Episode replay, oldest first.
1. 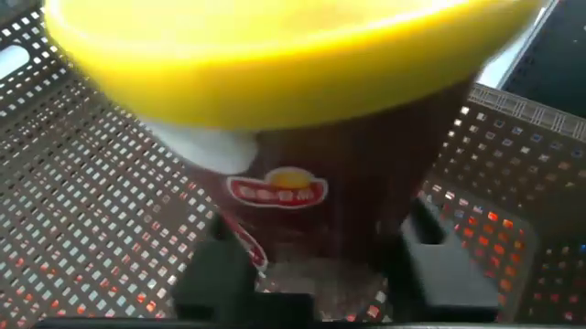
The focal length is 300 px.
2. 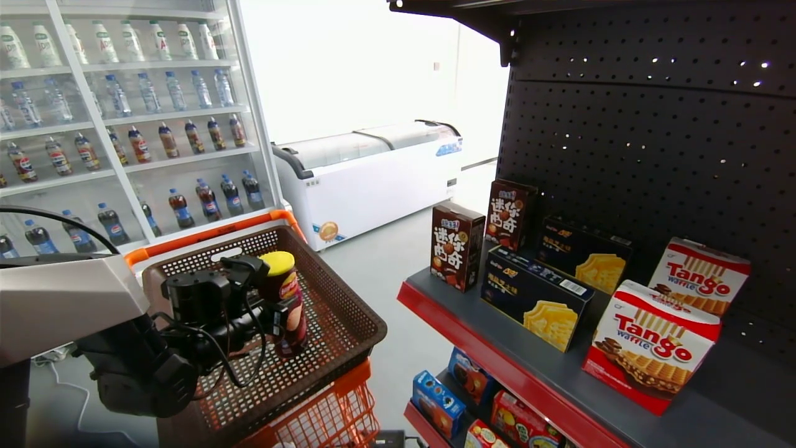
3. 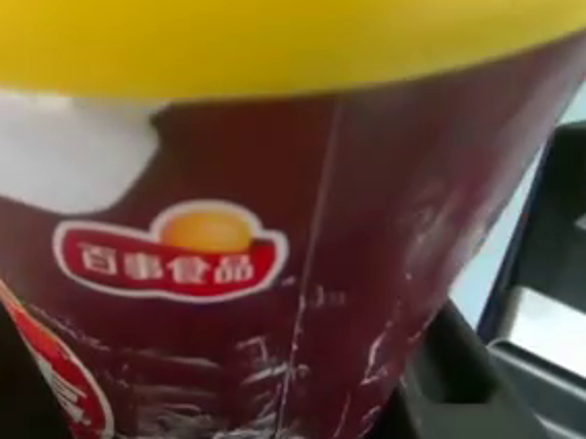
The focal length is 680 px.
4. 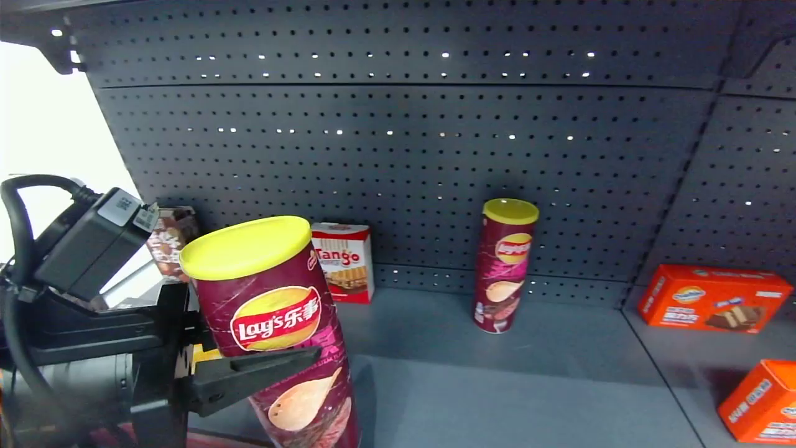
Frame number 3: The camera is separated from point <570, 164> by 58.7 centimeters.
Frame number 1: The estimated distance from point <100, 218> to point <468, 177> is 30.9 centimeters.
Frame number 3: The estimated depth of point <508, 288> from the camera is 50.8 centimeters.
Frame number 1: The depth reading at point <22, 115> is 31.4 centimeters.
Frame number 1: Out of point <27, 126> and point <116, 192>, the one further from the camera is point <27, 126>.
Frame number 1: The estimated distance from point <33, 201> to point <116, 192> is 7.8 centimeters.
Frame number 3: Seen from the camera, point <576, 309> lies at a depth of 49.9 centimeters.
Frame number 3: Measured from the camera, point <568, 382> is 46.5 centimeters away.
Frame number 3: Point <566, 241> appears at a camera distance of 53.9 centimeters.
